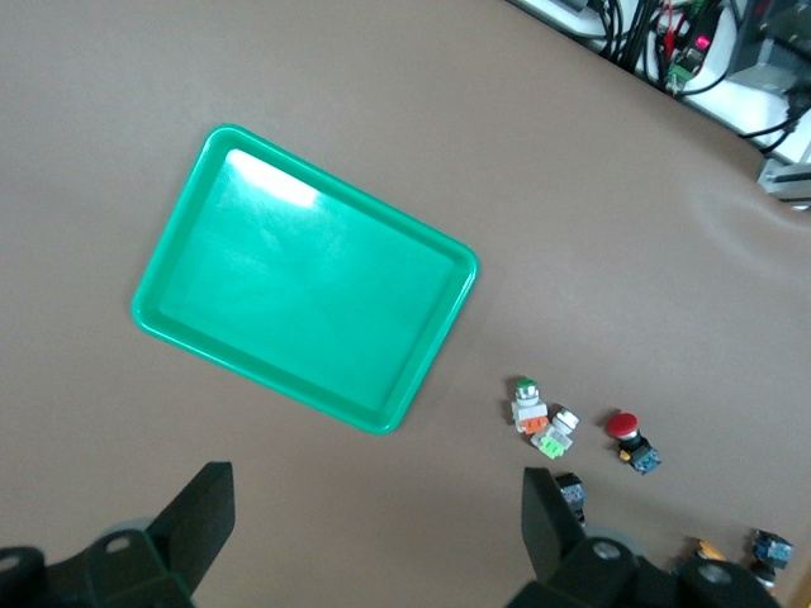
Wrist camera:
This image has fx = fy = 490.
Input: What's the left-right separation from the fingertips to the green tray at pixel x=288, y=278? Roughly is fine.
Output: 13 centimetres to the left
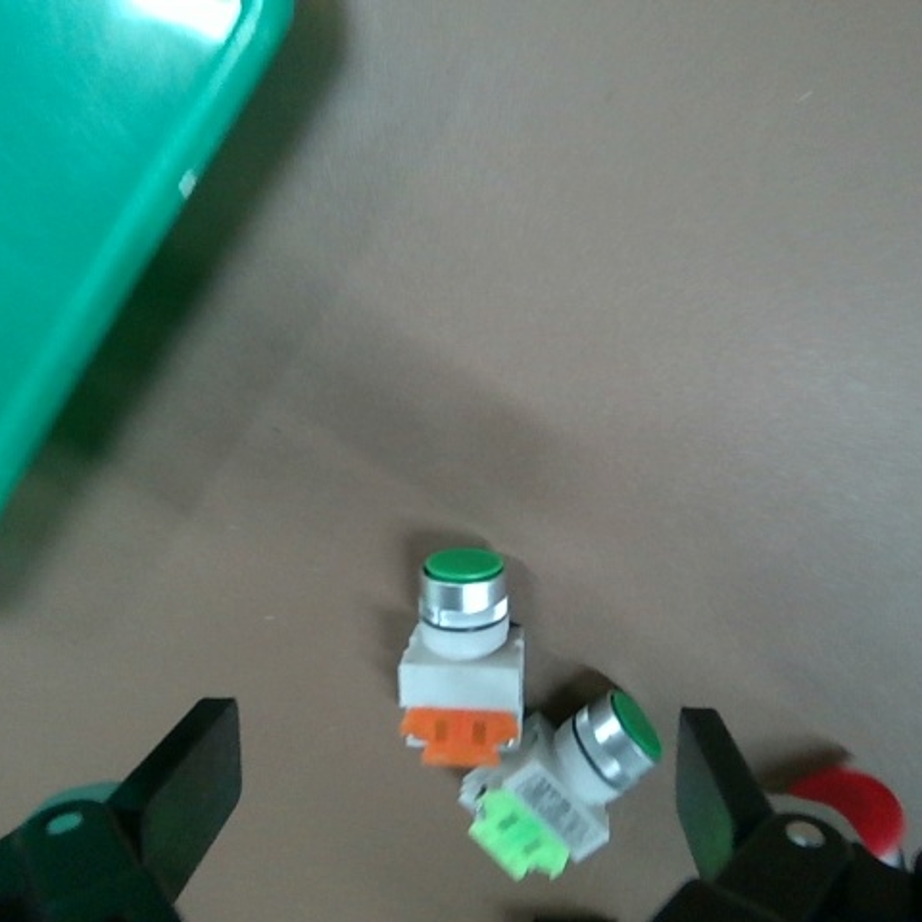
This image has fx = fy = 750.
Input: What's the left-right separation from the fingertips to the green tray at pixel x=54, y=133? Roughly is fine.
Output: 13 centimetres to the left
